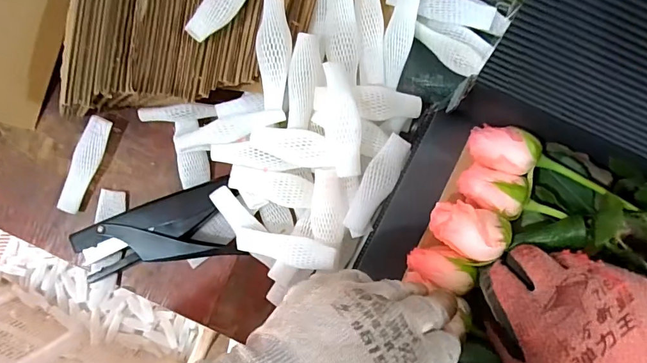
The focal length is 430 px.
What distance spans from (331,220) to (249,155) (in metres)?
0.09

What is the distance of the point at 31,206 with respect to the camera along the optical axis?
0.42m

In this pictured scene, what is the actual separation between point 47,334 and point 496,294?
130.1 centimetres

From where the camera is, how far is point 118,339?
115.2cm

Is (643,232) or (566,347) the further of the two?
(643,232)

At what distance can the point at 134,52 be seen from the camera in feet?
1.16

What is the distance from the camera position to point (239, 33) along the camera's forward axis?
36.2 cm

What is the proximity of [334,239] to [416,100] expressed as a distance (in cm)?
13.8

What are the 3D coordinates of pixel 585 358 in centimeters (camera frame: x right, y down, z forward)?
(13.4, 9.1, 21.7)

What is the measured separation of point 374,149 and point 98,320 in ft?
3.58

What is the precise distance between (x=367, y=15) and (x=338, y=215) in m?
0.17

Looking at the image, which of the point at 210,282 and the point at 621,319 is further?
the point at 210,282

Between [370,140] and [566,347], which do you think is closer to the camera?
[566,347]

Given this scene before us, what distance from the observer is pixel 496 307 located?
25.1cm

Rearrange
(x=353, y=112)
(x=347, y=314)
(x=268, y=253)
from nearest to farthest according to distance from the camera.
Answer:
(x=347, y=314) < (x=353, y=112) < (x=268, y=253)

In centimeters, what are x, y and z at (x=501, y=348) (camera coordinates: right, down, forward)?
(11.1, 10.4, 26.6)

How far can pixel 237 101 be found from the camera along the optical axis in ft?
1.22

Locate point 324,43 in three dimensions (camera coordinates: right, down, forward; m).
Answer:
(0.001, -0.119, 0.373)

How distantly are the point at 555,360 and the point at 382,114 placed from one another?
0.703 ft

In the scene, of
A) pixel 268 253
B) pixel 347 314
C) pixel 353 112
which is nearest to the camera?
pixel 347 314

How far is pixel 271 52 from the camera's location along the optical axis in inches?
13.61

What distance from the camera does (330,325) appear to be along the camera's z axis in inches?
7.87

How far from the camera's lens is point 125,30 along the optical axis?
0.35 meters
